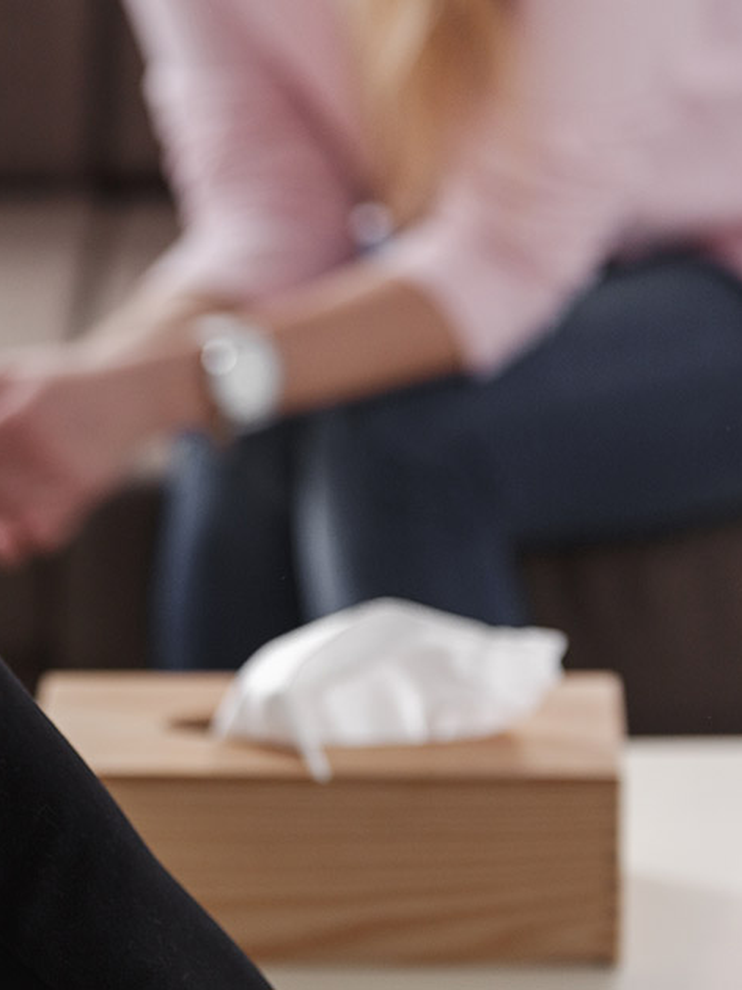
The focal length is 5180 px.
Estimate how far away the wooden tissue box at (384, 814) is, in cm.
186.8
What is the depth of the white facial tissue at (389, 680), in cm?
189.2
